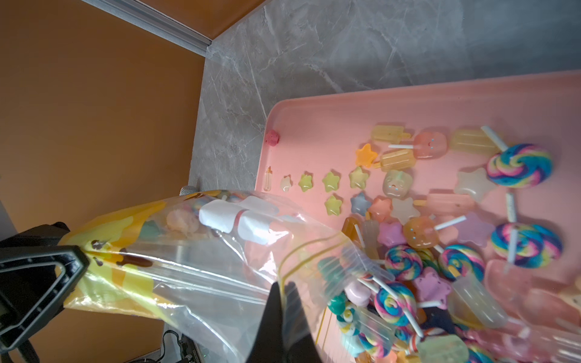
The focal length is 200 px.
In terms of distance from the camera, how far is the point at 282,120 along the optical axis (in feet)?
1.005

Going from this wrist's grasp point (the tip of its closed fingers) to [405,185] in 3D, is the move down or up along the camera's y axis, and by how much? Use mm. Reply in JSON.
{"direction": "up", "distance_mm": 44}

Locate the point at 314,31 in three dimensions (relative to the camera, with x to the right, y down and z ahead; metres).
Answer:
(0.041, -0.184, 0.275)

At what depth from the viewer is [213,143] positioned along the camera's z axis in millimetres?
506

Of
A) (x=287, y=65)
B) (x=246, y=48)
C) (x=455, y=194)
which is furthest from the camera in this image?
(x=246, y=48)

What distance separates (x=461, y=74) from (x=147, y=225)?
25.6 cm

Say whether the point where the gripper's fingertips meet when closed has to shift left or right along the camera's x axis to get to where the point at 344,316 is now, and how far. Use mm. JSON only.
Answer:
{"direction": "right", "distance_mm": 50}

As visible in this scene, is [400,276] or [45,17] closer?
[400,276]

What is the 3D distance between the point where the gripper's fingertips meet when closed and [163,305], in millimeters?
84

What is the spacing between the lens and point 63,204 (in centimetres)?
51.4

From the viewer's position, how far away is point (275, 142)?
1.006 ft

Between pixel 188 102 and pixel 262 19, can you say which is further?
pixel 188 102

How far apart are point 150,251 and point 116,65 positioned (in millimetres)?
609

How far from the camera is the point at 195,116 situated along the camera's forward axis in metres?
0.658

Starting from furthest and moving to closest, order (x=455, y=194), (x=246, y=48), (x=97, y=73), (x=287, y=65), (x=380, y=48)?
1. (x=97, y=73)
2. (x=246, y=48)
3. (x=287, y=65)
4. (x=380, y=48)
5. (x=455, y=194)

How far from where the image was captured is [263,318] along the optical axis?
7.4cm

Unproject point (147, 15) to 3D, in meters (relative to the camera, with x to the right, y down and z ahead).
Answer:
(-0.355, -0.391, 0.528)

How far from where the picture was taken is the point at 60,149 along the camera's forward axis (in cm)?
49.2

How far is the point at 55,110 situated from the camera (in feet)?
1.559

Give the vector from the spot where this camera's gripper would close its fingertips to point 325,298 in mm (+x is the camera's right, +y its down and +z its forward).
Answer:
(19, 3, 2)

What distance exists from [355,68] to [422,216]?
0.158 meters

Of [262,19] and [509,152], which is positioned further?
[262,19]

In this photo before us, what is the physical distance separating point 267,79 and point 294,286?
33.6cm

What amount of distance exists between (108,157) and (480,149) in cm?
73.2

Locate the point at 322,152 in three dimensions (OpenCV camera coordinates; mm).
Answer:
(46, -27, 246)

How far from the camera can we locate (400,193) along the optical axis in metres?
0.176
